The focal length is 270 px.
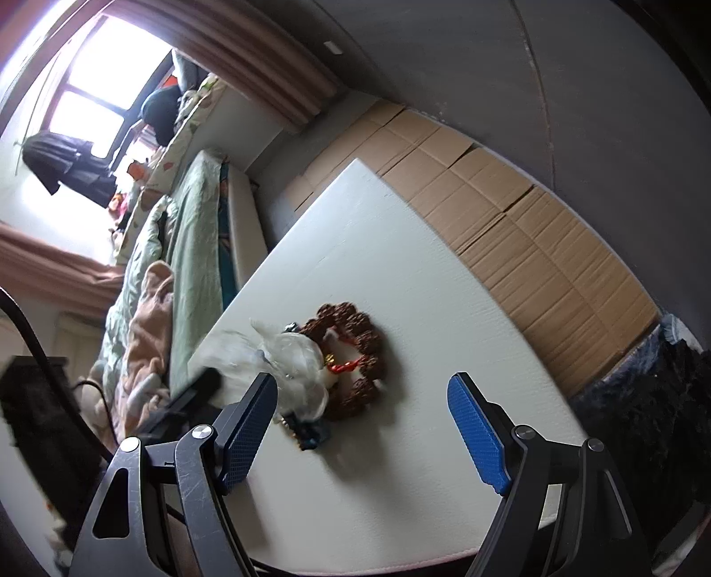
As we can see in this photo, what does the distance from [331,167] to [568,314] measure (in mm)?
1077

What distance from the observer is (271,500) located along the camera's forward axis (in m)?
0.225

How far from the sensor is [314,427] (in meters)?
0.201

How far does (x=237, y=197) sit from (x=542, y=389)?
4.398ft

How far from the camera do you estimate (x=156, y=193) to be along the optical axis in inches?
51.34

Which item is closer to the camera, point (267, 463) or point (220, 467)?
point (220, 467)

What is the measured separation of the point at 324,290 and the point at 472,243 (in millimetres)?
520

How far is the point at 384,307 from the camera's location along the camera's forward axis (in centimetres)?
20.9

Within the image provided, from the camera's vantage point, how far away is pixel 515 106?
39.0 cm

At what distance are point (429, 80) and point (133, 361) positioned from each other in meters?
1.103

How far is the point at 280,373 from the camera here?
167 mm

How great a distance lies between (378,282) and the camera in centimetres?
21.8

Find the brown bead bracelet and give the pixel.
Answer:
[355, 355]

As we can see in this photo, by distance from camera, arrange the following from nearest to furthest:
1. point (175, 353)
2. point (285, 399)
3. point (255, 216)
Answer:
point (285, 399), point (175, 353), point (255, 216)

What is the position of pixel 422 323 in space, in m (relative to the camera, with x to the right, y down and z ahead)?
(0.043, 0.012, 0.185)

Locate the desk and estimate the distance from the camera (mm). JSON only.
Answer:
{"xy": [400, 266], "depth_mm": 209}

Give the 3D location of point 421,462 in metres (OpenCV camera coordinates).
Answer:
(0.041, 0.104, 0.157)

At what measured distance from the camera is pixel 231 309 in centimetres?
36.4

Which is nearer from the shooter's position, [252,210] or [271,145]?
[252,210]
